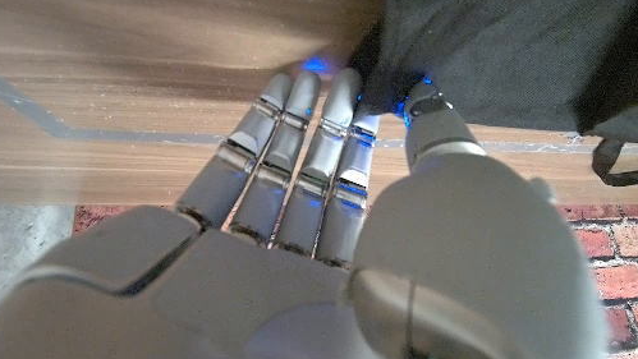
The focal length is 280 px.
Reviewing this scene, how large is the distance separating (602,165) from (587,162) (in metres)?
0.018

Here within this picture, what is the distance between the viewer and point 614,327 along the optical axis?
0.516m

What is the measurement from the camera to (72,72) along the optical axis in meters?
0.148

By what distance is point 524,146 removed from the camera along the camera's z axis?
272mm

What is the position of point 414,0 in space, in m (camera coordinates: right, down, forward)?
(0.035, -0.060, 0.105)

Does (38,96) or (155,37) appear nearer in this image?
(155,37)

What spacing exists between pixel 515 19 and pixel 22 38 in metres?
0.213

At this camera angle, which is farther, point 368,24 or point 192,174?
point 192,174

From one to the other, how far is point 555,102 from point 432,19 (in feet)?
0.405

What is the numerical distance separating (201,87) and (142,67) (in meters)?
0.030

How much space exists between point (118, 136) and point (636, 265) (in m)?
0.872

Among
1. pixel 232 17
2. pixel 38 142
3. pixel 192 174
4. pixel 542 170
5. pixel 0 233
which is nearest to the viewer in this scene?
pixel 232 17

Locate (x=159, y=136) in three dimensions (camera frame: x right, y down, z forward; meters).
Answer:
(-0.125, -0.031, 0.221)

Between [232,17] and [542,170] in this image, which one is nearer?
[232,17]

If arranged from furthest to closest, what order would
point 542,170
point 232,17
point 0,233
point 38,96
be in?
point 0,233
point 542,170
point 38,96
point 232,17

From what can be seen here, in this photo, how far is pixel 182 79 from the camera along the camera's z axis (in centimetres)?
15.8

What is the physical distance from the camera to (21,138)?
21.5 centimetres

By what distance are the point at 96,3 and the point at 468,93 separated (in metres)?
0.177

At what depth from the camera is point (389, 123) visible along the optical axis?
21.7cm

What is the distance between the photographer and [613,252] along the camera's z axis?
56.7cm

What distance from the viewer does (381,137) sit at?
239mm

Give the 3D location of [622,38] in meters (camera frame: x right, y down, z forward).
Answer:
(0.145, -0.062, 0.139)

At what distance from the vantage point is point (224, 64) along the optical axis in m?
0.148
